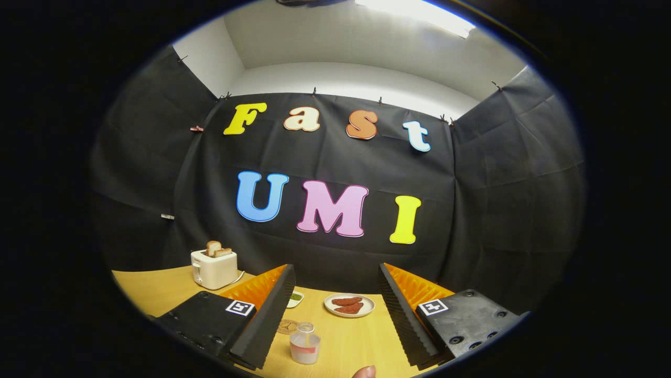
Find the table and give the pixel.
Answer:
[157,294]

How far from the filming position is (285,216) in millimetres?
854

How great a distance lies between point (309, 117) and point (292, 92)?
510 mm

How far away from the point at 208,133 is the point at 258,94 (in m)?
0.541

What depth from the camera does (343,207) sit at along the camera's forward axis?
875 mm

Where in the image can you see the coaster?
(287,326)

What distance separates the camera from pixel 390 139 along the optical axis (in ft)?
3.252

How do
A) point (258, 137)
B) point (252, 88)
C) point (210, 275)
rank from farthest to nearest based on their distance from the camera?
1. point (252, 88)
2. point (258, 137)
3. point (210, 275)

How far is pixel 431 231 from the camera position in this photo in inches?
33.99

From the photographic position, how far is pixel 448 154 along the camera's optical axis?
994mm

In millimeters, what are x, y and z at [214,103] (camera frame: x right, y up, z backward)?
(-1153, 969, -1009)

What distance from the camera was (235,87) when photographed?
1.206 m

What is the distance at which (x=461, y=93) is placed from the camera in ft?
4.849

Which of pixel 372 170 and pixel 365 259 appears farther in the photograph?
pixel 372 170

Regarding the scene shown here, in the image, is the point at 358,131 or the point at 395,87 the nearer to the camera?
the point at 358,131

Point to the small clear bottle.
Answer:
[304, 344]

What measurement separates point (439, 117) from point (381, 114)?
0.595 meters

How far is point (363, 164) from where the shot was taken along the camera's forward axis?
3.078 ft

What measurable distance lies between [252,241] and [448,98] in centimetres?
236.7

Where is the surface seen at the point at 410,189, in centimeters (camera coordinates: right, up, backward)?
(39.7, 4.3, -91.6)
